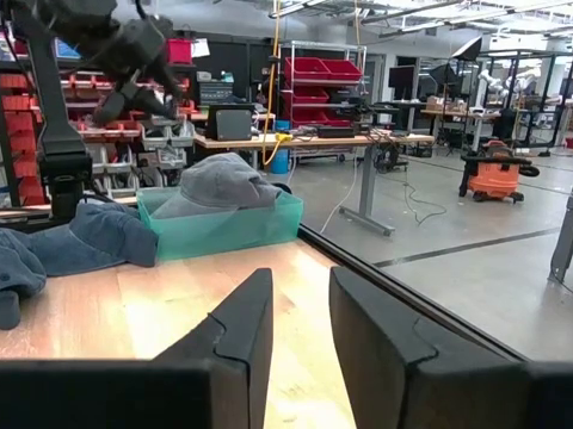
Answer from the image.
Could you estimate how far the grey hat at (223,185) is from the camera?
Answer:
About 57.1 centimeters from the camera.
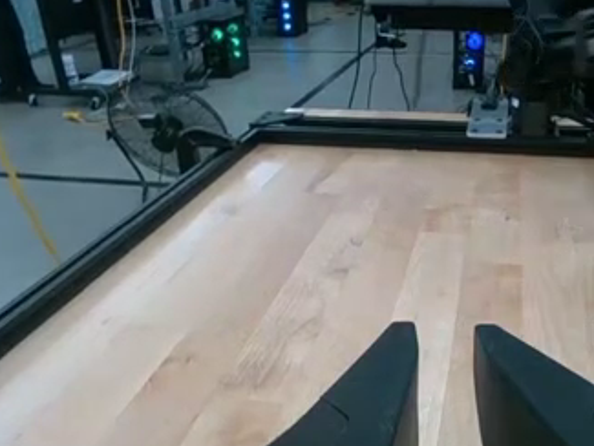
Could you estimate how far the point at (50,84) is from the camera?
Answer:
About 473.6 centimeters from the camera.
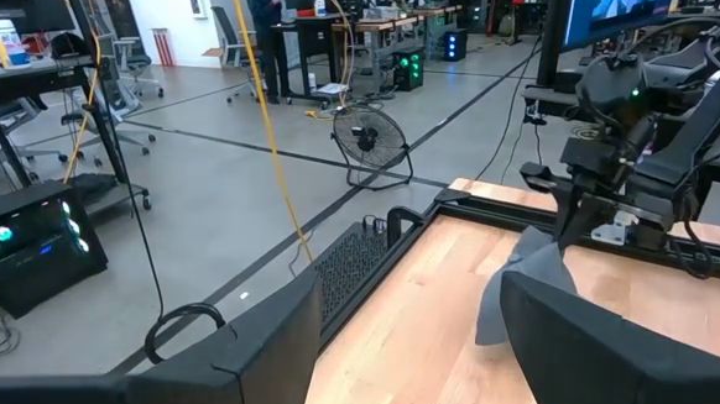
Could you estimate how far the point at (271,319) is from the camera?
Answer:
About 7.7 centimeters from the camera.
